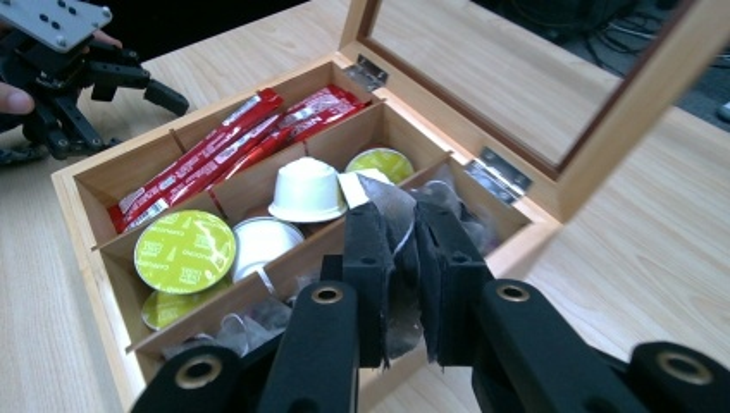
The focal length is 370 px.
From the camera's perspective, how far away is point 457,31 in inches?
10.38

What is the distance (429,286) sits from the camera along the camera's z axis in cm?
8.5

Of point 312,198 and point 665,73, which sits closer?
point 665,73

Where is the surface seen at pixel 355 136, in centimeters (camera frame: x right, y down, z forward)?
(-0.6, -5.3, 27.7)

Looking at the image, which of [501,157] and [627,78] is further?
[501,157]

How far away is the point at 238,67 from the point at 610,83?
0.378 metres

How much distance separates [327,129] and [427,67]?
0.289ft

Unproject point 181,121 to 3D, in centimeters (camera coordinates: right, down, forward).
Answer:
(-13.3, -6.3, 27.2)

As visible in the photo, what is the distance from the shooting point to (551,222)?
20.9 cm

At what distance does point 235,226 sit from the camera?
236 mm

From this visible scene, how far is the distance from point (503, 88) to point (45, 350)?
352mm

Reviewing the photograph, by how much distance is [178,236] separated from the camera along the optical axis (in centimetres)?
21.5

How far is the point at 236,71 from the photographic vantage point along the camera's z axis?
16.95 inches

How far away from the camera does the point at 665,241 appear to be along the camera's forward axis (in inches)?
11.13

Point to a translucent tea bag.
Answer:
[396,210]

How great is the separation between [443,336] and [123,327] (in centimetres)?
17.2

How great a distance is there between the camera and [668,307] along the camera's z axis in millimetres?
253

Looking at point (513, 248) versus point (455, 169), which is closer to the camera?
point (513, 248)
